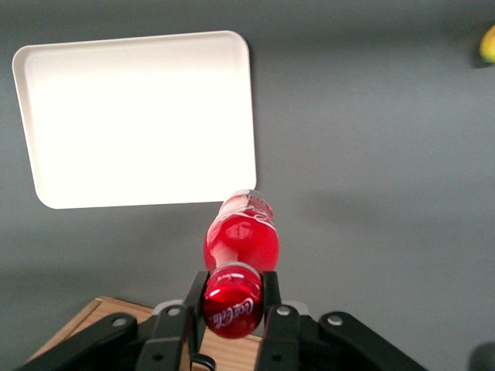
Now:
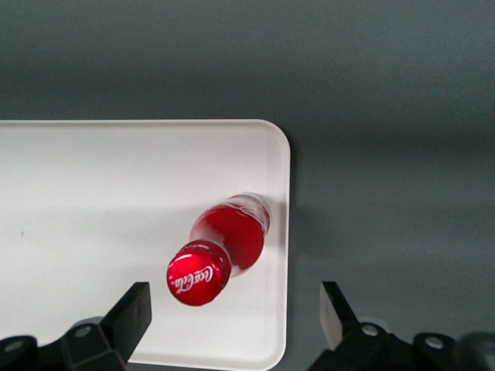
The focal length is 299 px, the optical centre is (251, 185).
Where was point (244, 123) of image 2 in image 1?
[215, 34]
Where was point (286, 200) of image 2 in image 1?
[248, 85]
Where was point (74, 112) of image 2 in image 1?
[94, 35]
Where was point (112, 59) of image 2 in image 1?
out of view
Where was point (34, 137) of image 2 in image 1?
[67, 55]
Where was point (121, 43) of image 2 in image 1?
out of view
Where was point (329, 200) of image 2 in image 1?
[276, 83]
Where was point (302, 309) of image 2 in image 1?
[264, 158]
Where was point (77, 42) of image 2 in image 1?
out of view
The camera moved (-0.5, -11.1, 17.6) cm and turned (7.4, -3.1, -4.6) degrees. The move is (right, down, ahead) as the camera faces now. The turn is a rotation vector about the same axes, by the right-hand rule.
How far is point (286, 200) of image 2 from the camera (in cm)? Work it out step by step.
Same point in image 1: (248, 85)
Lens distortion: small
With the camera's turn undone = (248, 85) rotated by (-7.4, 3.1, 4.6) degrees = (270, 127)
Shift in y = 127 - 200 = -73 px
Pixels from centre = 127 - 185 = -58 px
Depth = (focal length · move down - pixels from centre · move ahead) / shift = (299 · (-11.1) - (-58) · 17.6) / (-73) = (-3318.9 - (-1020.8)) / (-73) = -2298.1 / (-73) = 31.5 cm
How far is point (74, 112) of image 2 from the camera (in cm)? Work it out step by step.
Same point in image 1: (94, 35)
Lens distortion: small
With the camera's turn undone = (94, 35) rotated by (-7.4, 3.1, 4.6) degrees = (132, 73)
Shift in x = 132 - 74 = 58 px
Pixels from centre = 132 - 251 = -119 px
Depth = (focal length · move right - pixels from centre · move ahead) / shift = (299 · (-0.5) - (-119) · 17.6) / 58 = (-149.5 - (-2094.4)) / 58 = 1944.9 / 58 = 33.5 cm
